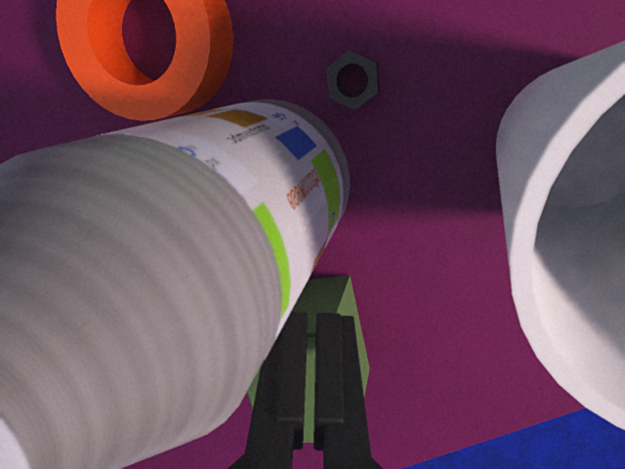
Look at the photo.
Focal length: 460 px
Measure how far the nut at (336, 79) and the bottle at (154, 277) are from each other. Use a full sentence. The distance separating the nut at (336, 79) and the bottle at (154, 277) is roughly 10.6 centimeters.
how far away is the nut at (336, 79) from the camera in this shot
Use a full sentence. The estimated depth of the nut at (336, 79) from the camera is 15.0 centimeters.
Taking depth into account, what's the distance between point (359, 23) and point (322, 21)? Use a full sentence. The Euclidean distance from point (359, 23) to point (322, 21) measures 1.2 centimeters.
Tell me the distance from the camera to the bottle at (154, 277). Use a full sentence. The bottle at (154, 277) appears at a camera distance of 6.4 centimeters.
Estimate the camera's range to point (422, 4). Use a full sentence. The photo places point (422, 4) at a depth of 14.4 centimeters.
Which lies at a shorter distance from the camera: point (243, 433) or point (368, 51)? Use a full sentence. Looking at point (243, 433) and point (368, 51), what sits nearer the lens is point (368, 51).
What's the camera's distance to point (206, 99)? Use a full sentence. The distance from the camera to point (206, 99) is 16.6 centimeters.
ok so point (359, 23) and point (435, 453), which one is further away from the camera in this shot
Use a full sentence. Looking at point (359, 23) and point (435, 453), the one further back is point (435, 453).
